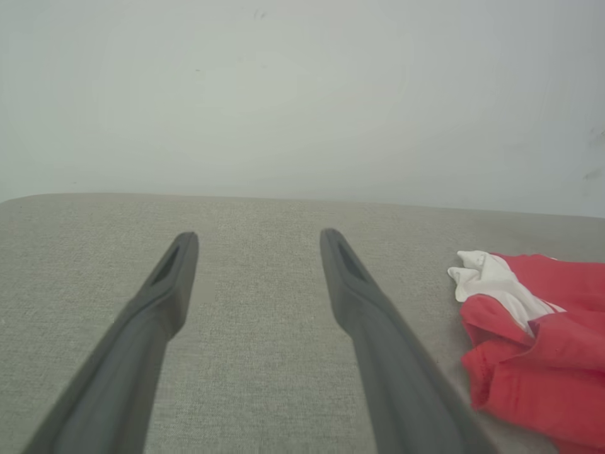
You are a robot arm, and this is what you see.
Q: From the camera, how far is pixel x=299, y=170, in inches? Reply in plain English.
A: Measured from the camera, pixel x=299, y=170 is 24.9 inches away.
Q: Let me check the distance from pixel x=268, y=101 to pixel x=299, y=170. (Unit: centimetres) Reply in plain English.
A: Measured in 3D, the distance from pixel x=268, y=101 to pixel x=299, y=170 is 14.8 centimetres.
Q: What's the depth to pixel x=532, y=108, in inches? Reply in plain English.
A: The depth of pixel x=532, y=108 is 24.3 inches.
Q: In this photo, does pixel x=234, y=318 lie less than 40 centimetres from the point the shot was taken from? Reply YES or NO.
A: YES
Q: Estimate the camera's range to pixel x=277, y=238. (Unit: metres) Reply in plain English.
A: Pixel x=277, y=238 lies at roughly 0.361 metres from the camera.
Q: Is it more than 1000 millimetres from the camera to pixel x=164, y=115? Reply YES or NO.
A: NO
